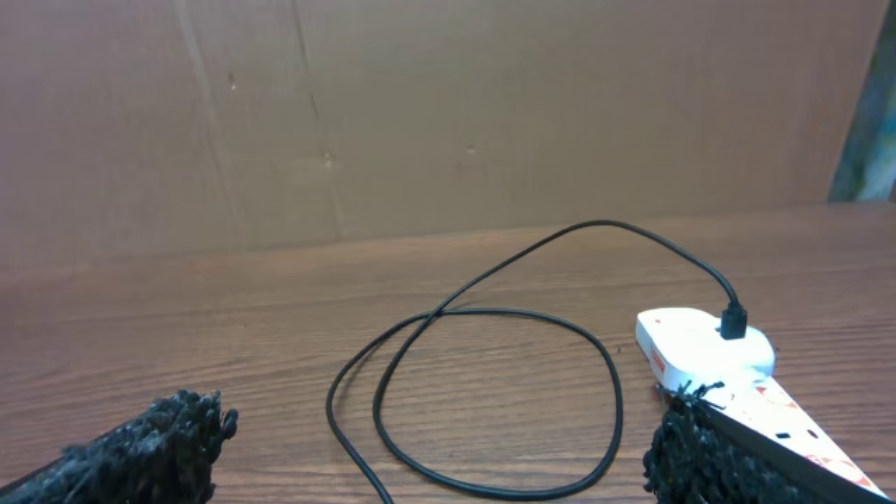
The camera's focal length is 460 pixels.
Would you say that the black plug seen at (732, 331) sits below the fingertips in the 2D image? No
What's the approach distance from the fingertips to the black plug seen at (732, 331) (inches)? Approx. 6.8 in
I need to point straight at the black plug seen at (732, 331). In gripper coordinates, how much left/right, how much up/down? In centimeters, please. Right by 18.6 cm, down by 9.8 cm
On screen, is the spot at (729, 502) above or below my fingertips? Below
